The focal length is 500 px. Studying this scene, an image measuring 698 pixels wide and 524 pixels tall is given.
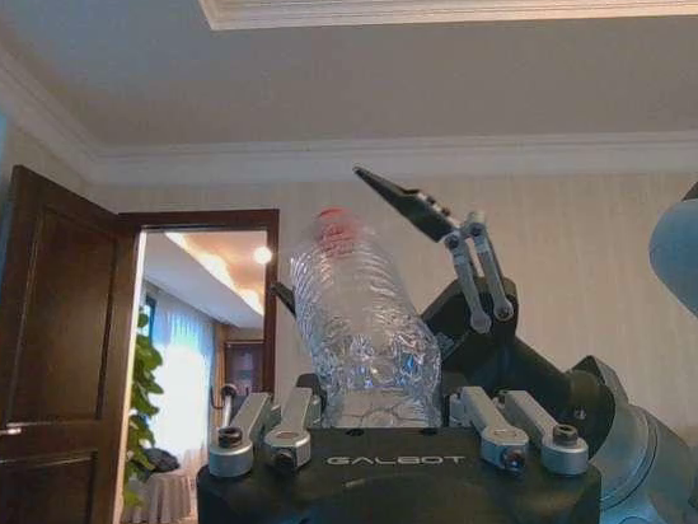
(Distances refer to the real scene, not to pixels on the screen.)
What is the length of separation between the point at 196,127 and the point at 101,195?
0.700 meters

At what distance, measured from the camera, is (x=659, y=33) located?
79.94 inches

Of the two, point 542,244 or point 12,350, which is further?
point 542,244

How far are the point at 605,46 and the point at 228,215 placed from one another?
1.977 m

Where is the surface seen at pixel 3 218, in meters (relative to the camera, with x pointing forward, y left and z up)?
(2.086, 1.441, 0.183)

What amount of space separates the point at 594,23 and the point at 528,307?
1.322 meters

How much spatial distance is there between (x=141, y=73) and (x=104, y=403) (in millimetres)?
1587

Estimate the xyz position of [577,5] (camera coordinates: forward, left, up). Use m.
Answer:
(1.938, -0.893, 0.999)

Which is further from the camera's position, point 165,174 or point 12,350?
point 165,174

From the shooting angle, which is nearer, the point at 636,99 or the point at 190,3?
the point at 190,3

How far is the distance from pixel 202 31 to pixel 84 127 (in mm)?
1066

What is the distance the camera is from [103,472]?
2449 millimetres

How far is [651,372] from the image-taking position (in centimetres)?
248.2

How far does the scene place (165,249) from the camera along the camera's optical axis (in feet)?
9.602

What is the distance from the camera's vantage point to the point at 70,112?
2.525m

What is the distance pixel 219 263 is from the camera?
309.9cm

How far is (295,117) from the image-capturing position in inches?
102.41

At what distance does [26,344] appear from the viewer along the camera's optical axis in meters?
2.042

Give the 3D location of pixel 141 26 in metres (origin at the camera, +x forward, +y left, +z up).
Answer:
(1.976, 0.814, 0.928)

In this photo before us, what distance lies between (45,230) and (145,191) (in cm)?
72.4

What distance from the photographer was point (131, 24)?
1.968 m
